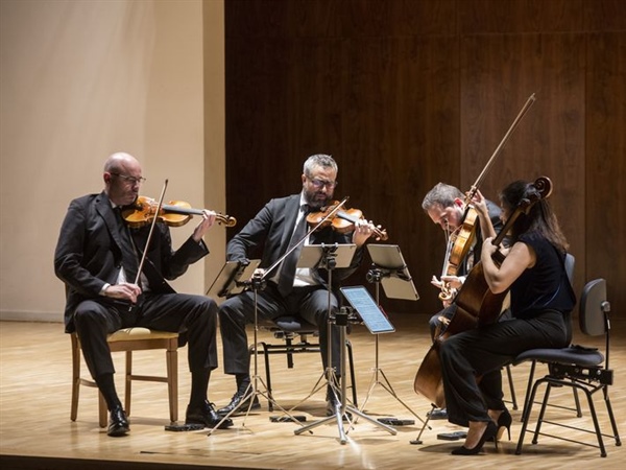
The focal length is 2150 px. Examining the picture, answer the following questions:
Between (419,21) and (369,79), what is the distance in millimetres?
647

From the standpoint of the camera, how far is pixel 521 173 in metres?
16.9

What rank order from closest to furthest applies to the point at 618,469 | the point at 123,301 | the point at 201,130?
the point at 618,469, the point at 123,301, the point at 201,130

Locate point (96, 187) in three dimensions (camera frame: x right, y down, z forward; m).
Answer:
(-1.61, -0.35, 15.99)

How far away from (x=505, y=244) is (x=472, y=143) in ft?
27.5

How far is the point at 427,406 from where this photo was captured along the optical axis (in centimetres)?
995

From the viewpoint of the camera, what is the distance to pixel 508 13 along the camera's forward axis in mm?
16808

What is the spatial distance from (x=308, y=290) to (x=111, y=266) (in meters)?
1.09

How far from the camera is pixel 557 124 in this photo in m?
16.8

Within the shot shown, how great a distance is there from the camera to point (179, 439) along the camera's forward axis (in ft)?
28.4

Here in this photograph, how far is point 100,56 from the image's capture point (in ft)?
52.3

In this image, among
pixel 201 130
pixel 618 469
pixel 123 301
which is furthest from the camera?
pixel 201 130

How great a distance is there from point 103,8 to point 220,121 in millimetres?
1221

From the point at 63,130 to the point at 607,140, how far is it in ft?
13.8

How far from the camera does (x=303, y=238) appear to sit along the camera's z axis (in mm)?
9509

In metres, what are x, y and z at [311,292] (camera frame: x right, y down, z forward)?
(-0.01, 0.27, 9.91)

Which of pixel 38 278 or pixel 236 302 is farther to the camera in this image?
pixel 38 278

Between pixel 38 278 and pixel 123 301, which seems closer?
pixel 123 301

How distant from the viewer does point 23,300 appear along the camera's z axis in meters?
16.6

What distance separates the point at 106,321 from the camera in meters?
8.91

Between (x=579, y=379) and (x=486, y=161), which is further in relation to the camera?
(x=486, y=161)

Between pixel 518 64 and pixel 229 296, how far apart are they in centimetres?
750

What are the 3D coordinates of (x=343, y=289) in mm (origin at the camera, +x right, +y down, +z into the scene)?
(128, 228, 8953)
